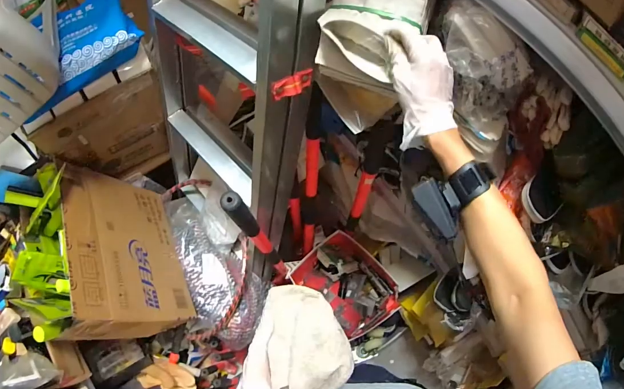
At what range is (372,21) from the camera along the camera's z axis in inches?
16.46

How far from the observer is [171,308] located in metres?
0.831

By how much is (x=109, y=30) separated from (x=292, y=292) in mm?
632

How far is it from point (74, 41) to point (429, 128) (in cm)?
71.2

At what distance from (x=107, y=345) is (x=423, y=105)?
3.331 ft

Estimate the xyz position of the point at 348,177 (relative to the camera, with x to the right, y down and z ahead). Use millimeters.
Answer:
(120, -55, 1148)

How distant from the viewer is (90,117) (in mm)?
695

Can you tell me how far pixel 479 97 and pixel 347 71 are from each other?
0.202 m

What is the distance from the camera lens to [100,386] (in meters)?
0.830

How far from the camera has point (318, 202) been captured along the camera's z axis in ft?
4.095

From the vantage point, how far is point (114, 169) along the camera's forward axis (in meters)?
0.945

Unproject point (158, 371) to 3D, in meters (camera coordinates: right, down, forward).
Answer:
(-0.458, 0.574, 0.935)

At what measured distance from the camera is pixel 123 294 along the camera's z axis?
692 mm

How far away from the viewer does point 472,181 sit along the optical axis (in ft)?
1.137

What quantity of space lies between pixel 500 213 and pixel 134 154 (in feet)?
3.126

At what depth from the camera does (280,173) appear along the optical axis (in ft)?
2.358

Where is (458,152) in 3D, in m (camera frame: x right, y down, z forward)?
(0.164, -0.045, 0.363)

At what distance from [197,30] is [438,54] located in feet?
1.327
